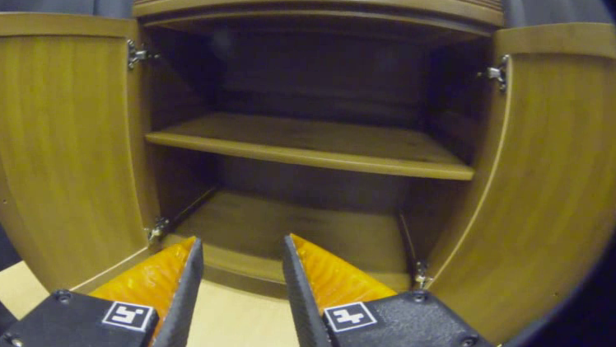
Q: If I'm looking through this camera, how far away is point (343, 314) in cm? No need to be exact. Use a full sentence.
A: In this image, the depth of point (343, 314) is roughly 8 cm.
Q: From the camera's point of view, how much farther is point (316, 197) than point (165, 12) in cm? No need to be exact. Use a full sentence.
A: Measured from the camera, point (316, 197) sits behind point (165, 12) by 48 cm.
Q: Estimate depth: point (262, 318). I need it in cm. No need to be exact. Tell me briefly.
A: The scene depth at point (262, 318) is 46 cm.
